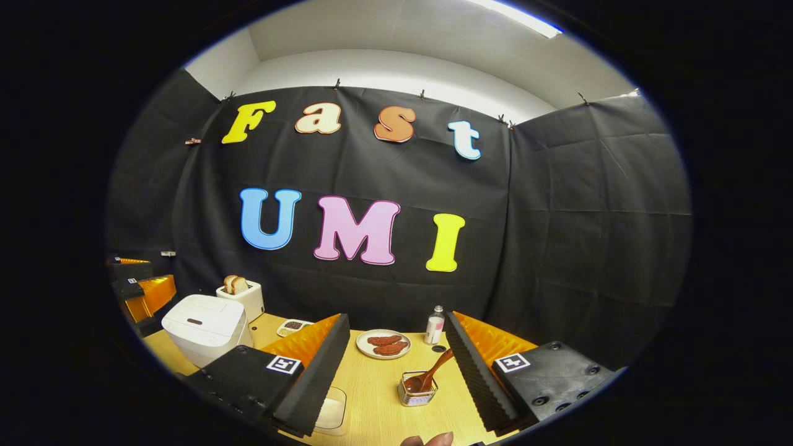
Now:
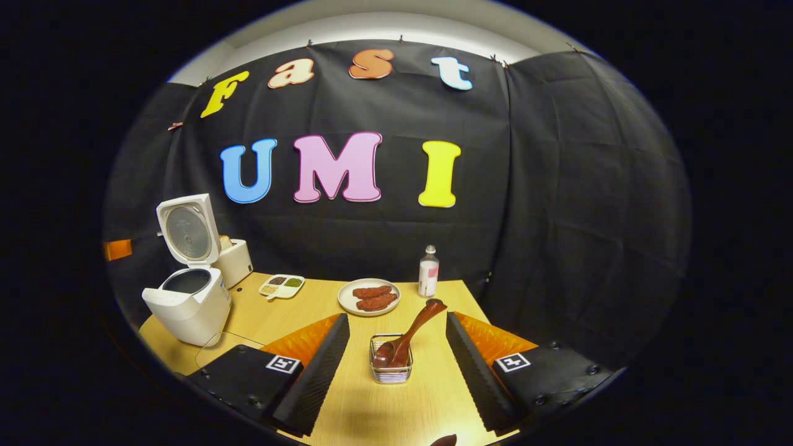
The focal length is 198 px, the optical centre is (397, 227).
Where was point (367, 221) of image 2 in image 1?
[380, 281]
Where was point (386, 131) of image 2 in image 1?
[403, 200]
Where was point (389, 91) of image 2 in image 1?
[409, 157]
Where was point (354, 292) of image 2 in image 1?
[369, 340]
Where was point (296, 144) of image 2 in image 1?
[320, 202]
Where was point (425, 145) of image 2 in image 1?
[436, 217]
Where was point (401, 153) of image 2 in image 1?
[415, 223]
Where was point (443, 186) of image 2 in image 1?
[448, 253]
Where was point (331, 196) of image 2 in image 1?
[349, 256]
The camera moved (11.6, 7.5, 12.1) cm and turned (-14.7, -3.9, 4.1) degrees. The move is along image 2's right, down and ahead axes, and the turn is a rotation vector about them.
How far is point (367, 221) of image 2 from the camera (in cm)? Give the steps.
In image 1: (380, 281)
Lens distortion: too large to triangulate
Depth by eye ≈ 77.7 cm
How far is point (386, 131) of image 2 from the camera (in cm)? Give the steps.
In image 1: (403, 200)
Lens distortion: too large to triangulate
Depth by eye ≈ 70.5 cm
